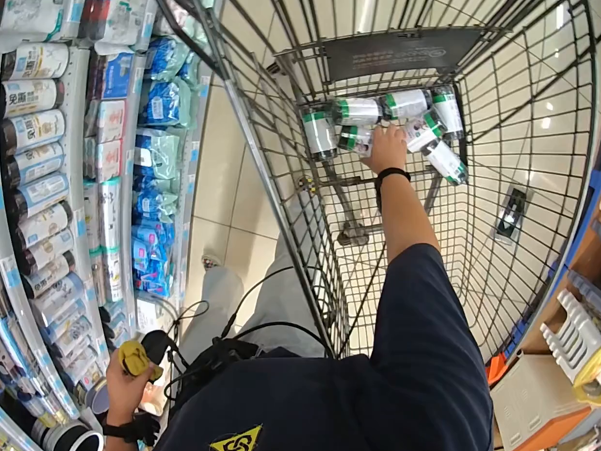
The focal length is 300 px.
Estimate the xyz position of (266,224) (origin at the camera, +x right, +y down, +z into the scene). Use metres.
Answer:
(-0.149, -0.005, 1.326)

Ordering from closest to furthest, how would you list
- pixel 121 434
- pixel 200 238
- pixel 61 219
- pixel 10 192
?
pixel 121 434 < pixel 10 192 < pixel 61 219 < pixel 200 238

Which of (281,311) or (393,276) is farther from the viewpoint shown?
(281,311)

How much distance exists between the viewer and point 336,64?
1.604 feet

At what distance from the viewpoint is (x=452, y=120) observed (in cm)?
65.2

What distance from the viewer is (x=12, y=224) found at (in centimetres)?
41.0

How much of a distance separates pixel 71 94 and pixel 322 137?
2.067 ft

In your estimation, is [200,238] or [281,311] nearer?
[281,311]

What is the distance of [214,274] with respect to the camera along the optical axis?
1.225m

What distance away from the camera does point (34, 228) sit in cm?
48.3

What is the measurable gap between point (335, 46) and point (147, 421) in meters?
0.767

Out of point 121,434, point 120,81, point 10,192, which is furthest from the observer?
point 120,81

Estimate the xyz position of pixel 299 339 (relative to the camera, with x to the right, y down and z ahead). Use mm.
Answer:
(2, 233, 583)

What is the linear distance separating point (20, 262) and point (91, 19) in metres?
0.639

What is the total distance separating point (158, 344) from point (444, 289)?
0.565 meters

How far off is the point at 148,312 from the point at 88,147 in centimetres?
80.4

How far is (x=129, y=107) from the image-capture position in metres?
0.730

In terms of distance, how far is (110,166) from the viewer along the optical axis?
74.4cm

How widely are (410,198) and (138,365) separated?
1.768ft

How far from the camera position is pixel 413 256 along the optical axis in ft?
1.232

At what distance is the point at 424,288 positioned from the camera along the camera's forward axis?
31.7cm

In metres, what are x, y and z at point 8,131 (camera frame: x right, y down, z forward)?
(-0.563, -0.181, 0.344)
